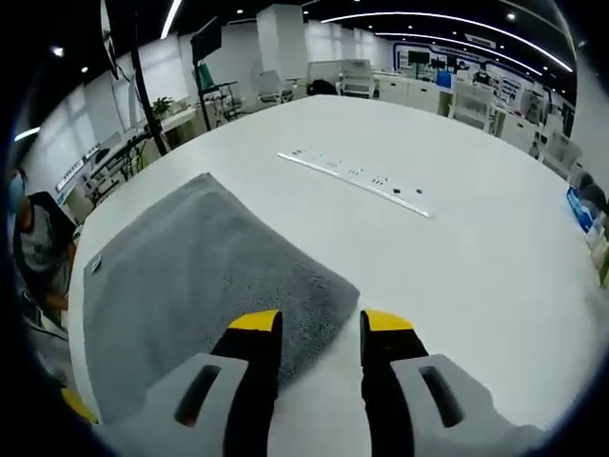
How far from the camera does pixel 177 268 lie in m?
0.195

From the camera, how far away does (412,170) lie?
0.297 metres

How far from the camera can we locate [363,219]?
22.9cm

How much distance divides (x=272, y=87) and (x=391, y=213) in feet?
11.394

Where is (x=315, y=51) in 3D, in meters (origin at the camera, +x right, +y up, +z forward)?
(0.019, 4.052, 3.465)

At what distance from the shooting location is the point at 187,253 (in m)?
0.209

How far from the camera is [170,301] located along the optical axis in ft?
0.547

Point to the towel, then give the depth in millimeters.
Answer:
(190, 276), 186 millimeters

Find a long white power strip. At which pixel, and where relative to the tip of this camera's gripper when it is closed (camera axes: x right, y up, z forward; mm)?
[358,176], offset (54, 126, 166)

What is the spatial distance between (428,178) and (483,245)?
0.143 m

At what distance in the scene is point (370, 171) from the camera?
0.989 feet

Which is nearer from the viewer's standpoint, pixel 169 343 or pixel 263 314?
pixel 263 314

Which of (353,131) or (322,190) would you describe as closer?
(322,190)

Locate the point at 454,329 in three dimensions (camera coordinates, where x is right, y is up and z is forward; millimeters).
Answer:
(121, -92, 124)

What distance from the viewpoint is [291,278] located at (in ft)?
0.578

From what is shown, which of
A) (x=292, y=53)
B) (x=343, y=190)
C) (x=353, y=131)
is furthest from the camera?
(x=292, y=53)

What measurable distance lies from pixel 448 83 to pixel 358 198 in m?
2.996

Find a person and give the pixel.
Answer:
(33, 238)

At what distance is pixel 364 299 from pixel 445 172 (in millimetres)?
274

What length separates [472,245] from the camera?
182 mm
